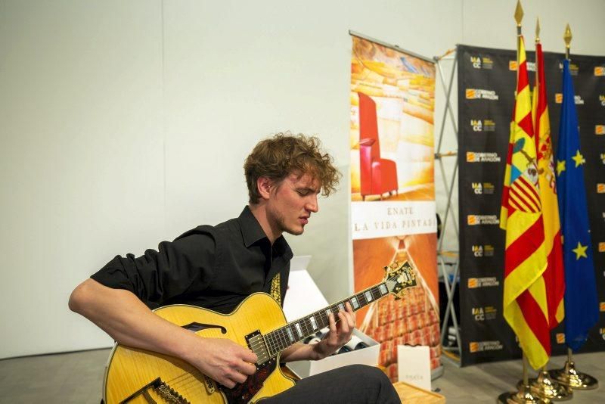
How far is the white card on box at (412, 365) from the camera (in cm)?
274.6
